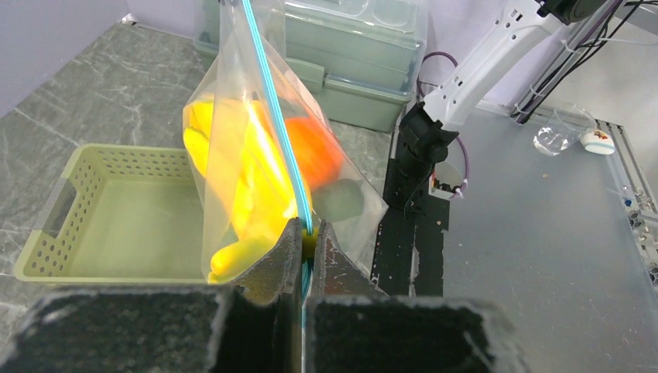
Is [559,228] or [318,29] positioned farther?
[559,228]

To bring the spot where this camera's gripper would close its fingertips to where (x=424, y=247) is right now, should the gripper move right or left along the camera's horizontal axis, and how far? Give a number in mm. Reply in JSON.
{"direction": "right", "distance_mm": 170}

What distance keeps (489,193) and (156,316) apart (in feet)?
2.331

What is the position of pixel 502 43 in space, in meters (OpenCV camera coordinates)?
(0.227, -0.189, 0.433)

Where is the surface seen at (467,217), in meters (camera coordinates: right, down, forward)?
(0.258, 0.053, 0.619)

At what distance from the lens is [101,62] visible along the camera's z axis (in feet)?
2.361

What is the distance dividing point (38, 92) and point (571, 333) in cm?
104.3

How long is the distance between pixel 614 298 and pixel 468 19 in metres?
0.589

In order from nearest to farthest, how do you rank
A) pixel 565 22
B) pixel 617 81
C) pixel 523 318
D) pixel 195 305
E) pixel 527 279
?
pixel 195 305, pixel 565 22, pixel 523 318, pixel 527 279, pixel 617 81

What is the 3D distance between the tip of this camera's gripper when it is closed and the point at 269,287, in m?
0.072

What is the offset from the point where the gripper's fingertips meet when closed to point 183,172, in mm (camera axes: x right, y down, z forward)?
(-232, -45, 401)

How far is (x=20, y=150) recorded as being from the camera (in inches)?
22.38

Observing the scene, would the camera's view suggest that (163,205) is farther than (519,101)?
No

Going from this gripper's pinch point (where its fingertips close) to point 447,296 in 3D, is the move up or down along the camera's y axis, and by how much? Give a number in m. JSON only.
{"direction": "down", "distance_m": 0.152}

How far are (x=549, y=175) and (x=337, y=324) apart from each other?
2.734ft

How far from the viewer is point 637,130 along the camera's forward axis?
851 mm

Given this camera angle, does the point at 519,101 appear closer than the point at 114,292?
No

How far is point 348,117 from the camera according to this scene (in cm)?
69.2

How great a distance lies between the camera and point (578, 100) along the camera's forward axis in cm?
83.1

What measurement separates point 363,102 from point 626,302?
577 millimetres

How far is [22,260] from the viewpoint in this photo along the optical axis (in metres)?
0.389

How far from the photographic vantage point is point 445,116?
50.7cm

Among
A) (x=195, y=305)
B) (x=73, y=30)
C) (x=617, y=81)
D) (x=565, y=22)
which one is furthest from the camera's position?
(x=617, y=81)

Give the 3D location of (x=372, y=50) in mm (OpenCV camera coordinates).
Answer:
(78, -242, 584)

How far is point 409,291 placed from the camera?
52.1 cm

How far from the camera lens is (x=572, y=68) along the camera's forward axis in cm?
69.4

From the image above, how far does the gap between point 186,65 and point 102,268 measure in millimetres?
478
